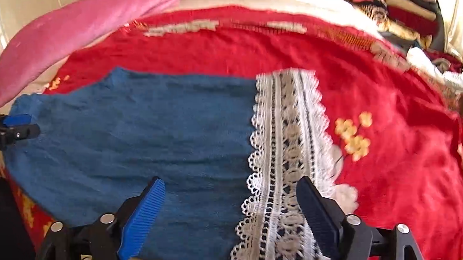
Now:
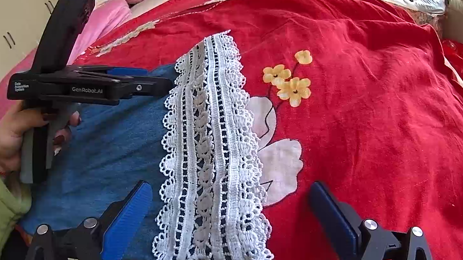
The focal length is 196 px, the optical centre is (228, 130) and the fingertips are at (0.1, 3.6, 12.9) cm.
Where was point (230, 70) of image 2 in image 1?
[319, 114]
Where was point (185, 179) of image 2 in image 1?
[271, 200]
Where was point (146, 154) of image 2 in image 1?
[229, 166]
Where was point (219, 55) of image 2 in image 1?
[307, 95]
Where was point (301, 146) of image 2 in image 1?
[356, 193]
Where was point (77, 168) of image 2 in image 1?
[125, 154]
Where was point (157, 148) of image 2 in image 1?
[241, 163]
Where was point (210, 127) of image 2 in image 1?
[302, 161]
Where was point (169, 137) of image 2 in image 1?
[256, 156]
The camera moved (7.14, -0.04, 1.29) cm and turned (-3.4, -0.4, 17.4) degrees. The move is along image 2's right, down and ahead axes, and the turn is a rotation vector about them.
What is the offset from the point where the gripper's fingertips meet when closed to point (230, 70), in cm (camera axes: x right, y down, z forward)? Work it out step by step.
In image 1: (319, 114)
Lens distortion: too large to triangulate
Estimated depth ≈ 14.9 cm
Right of the camera = (x − centre x) × depth ÷ focal length = (230 − 228) × 14.9 ÷ 196 = 0.2 cm
Down from the camera = (y − centre y) × depth ÷ focal length = (70 − 130) × 14.9 ÷ 196 = -4.6 cm
Offset = (right, down, depth) − fingertips = (0.2, -4.6, 14.9) − (0.1, 3.6, 12.9) = (0.1, -8.2, 2.0) cm
Between the fingers? no
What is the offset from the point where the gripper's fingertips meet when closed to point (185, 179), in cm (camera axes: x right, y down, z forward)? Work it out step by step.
In image 1: (271, 200)
Lens distortion: small
Without the rotation = (271, 200) rotated by (3.4, 0.4, -17.4) degrees = (289, 172)
Parallax in x = 289 − 185 = 104 px
Pixels from centre = 289 − 228 = 61 px
Depth = (focal length × move right − pixels from centre × move ahead) ÷ parallax = (196 × 7.14 − 61 × 1.29) ÷ 104 = (1399.44 − 78.69) ÷ 104 = 1320.75 ÷ 104 = 12.7 cm
Right of the camera ≈ -2.9 cm
Down from the camera ≈ 3.3 cm
Offset = (right, down, depth) − fingertips = (-2.9, 3.3, 12.7) − (0.1, 3.6, 12.9) = (-3.0, -0.3, -0.2) cm
Between the fingers? maybe
